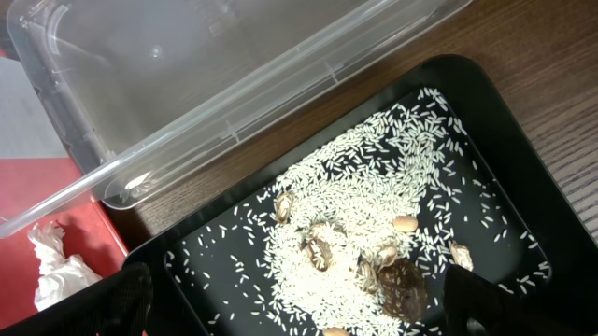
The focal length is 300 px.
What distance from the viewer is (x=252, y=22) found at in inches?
9.01

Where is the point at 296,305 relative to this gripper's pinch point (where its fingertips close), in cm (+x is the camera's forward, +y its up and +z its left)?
(13.6, -7.1, -0.1)

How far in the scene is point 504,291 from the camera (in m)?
0.07

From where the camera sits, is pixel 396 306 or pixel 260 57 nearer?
pixel 396 306

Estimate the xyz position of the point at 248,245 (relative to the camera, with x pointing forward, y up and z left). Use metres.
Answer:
(0.233, -0.061, 0.037)

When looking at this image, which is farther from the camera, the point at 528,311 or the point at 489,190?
the point at 489,190

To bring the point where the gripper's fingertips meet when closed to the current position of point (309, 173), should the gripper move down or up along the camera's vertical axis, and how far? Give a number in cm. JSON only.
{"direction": "up", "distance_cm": 3.0}

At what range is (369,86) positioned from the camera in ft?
0.73

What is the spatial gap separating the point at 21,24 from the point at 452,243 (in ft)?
1.20

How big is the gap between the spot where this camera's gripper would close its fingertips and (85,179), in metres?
0.11

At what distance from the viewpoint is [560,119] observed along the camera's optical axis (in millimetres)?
210

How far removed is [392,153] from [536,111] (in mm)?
104

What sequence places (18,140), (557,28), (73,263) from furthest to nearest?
(73,263) > (557,28) > (18,140)

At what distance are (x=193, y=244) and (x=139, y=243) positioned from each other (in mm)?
47

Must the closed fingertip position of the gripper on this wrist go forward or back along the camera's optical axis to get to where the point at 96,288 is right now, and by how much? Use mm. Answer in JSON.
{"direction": "back", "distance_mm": 22}

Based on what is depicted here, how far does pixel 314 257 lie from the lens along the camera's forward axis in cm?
22.4

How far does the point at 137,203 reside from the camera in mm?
239

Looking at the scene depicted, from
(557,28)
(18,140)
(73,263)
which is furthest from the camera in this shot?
(73,263)

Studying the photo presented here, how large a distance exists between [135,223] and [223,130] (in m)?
0.11

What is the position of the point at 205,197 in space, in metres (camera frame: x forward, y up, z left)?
(0.239, -0.024, 0.072)

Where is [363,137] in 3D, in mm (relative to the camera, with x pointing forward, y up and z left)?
(221, 21, -49)

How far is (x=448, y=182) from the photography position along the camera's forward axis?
0.22 metres

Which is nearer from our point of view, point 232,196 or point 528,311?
point 528,311

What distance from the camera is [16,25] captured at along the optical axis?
23.2 centimetres

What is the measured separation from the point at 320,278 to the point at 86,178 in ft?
0.54

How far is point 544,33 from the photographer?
0.21m

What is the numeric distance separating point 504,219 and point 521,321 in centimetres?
18.2
